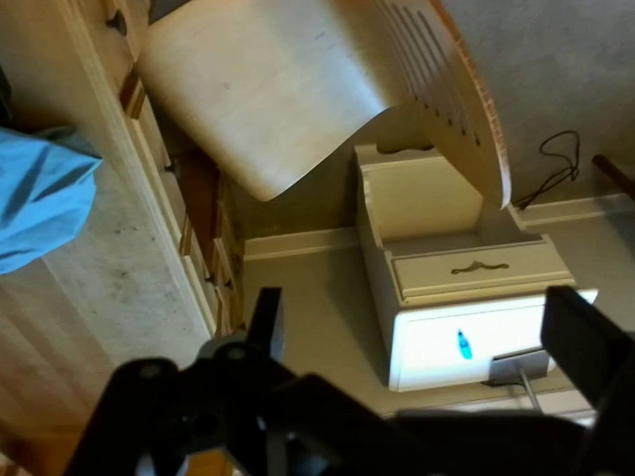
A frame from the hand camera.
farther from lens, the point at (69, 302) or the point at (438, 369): The point at (438, 369)
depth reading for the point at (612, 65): 1.4 metres
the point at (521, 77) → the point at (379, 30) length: 0.8 metres
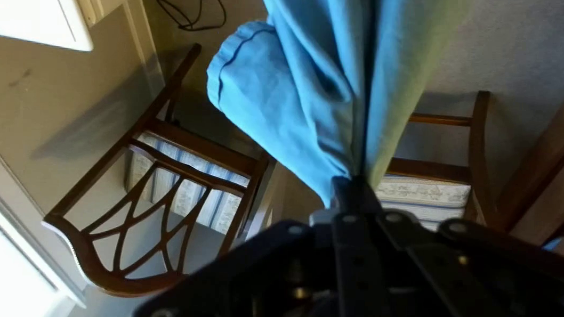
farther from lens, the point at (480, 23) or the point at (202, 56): The point at (202, 56)
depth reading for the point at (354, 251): 0.1 metres
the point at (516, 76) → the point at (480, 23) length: 0.2 metres
